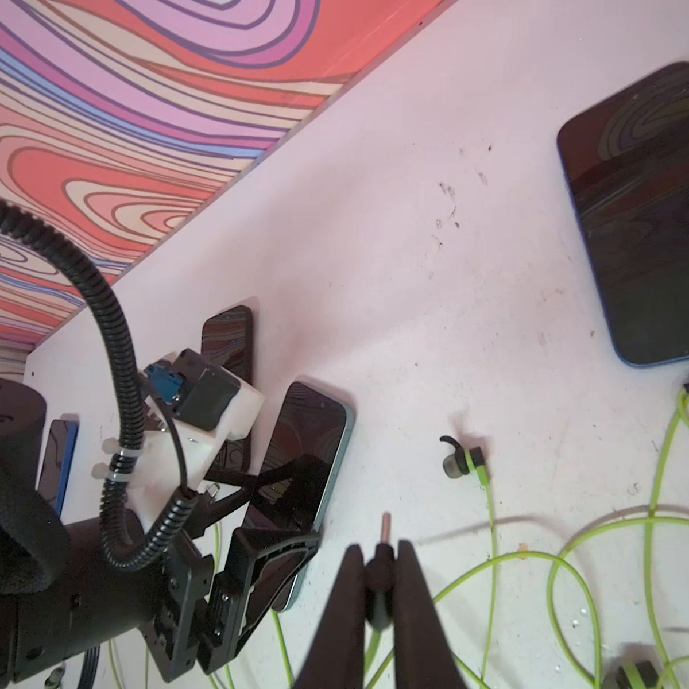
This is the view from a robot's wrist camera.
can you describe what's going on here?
a gripper is holding a small dark piece with a copper-coloured tip over a pale, slightly marked table. bright green cords with earbuds are looped around, and several dark-screened phone-like devices lie nearby. another black robot arm with a ribbed hose comes in from the left, and there's a swirly colourful pattern at the top left.
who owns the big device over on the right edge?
i can't tell who owns it from a photo.
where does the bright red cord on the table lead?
there's no red cord on the table, the thin cords there are bright green.
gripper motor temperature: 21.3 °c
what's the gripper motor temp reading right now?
21.3 °c
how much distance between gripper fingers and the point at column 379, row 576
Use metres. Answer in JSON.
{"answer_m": 0.016}
